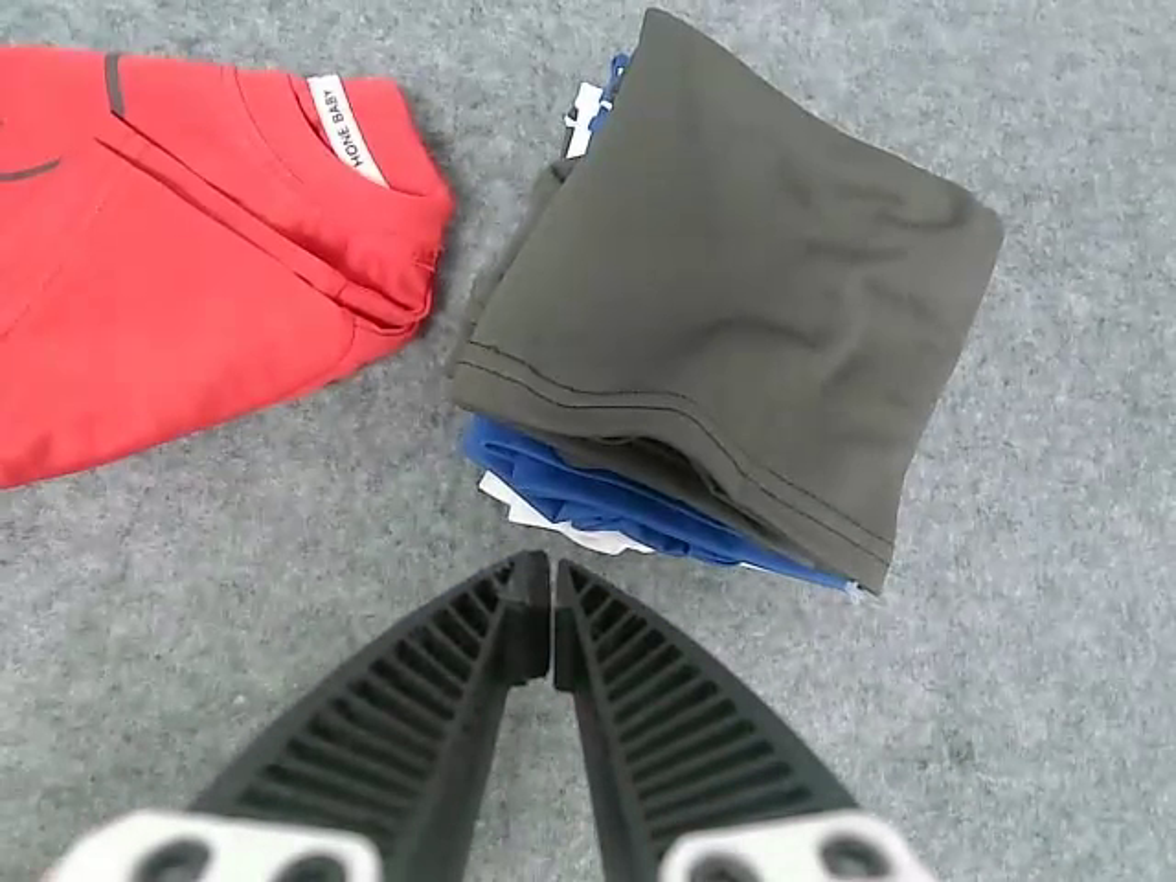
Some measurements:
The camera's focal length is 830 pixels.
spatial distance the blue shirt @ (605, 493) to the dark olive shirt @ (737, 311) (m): 0.079
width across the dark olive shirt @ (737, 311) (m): 0.157
